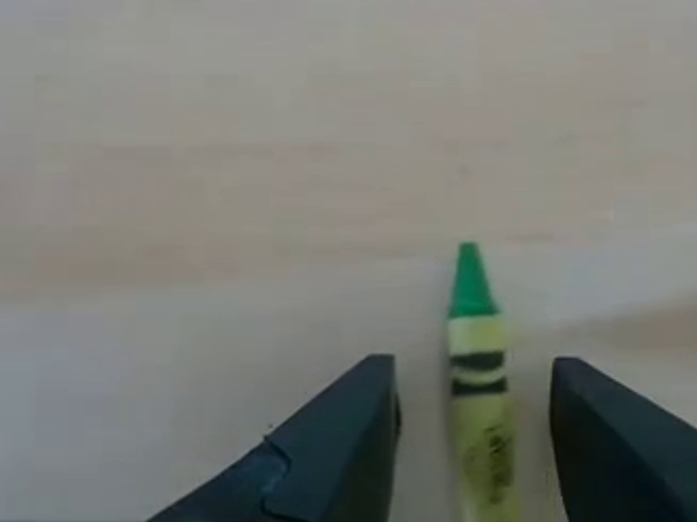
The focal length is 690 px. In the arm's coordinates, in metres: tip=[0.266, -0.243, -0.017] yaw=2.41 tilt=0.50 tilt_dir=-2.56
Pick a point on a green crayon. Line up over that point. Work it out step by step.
Green crayon: at (478, 418)
Where the gripper would land: (478, 391)
Error right in the image ≈ -0.004 m
Error up in the image ≈ -0.003 m
Image right, in the arm's axes = (cos(yaw), sin(yaw)) = (cos(2.41), sin(2.41)) = (-0.744, 0.668)
Image up, in the arm's axes = (-sin(yaw), cos(yaw)) = (-0.668, -0.744)
Move = error right × image right + error up × image up = -0.004 × (-0.744, 0.668) + (-0.003) × (-0.668, -0.744) = (0.005, 0.000) m
New position = tip + move = (0.266, -0.243) + (0.005, 0.000) = (0.271, -0.243) m
Length of the move = √(0.005² + 0.000²) = 0.005 m
Lined up to begin with (within 0.02 m)? 0.005 < 0.02, so yes
